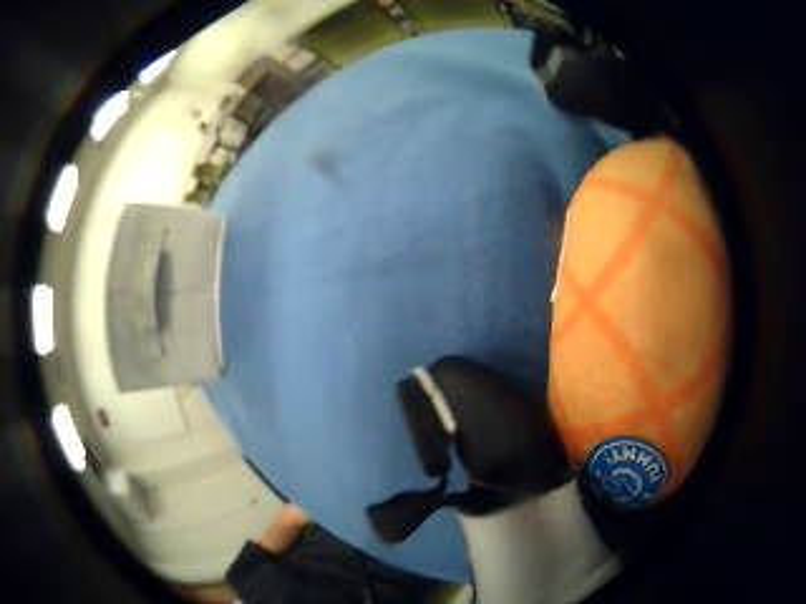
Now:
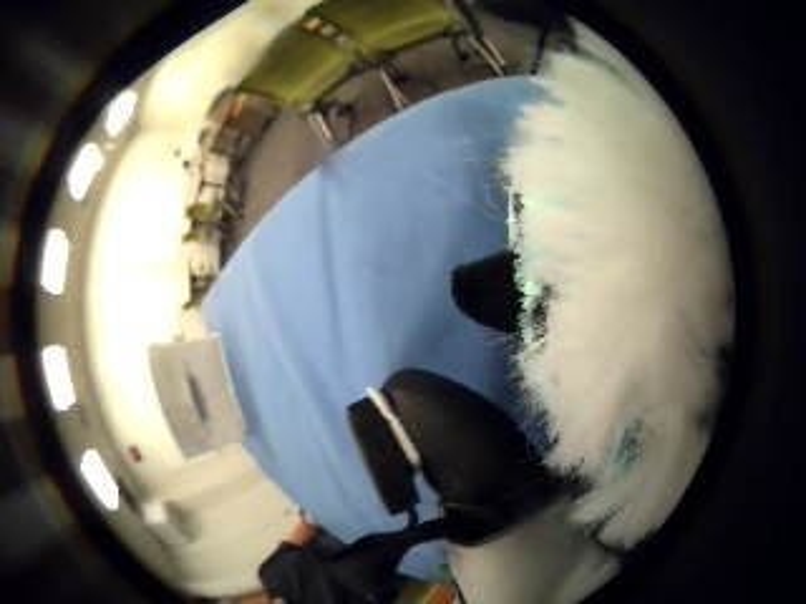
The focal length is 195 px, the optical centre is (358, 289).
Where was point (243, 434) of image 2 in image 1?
[217, 371]
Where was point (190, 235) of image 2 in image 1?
[192, 195]
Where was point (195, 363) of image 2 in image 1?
[178, 237]
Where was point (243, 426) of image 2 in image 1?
[219, 359]
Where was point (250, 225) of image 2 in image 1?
hidden
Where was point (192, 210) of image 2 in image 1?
[201, 168]
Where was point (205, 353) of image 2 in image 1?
[197, 231]
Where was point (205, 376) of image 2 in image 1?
[185, 260]
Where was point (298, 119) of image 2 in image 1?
hidden
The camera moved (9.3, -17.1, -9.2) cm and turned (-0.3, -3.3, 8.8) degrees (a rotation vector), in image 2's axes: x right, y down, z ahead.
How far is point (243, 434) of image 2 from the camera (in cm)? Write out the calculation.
Match in image 1: (217, 371)
Lens distortion: too large to triangulate
Estimated depth ≈ 30.5 cm
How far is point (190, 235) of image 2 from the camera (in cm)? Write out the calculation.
Match in image 1: (192, 195)
Lens distortion: too large to triangulate
Estimated depth ≈ 201.3 cm
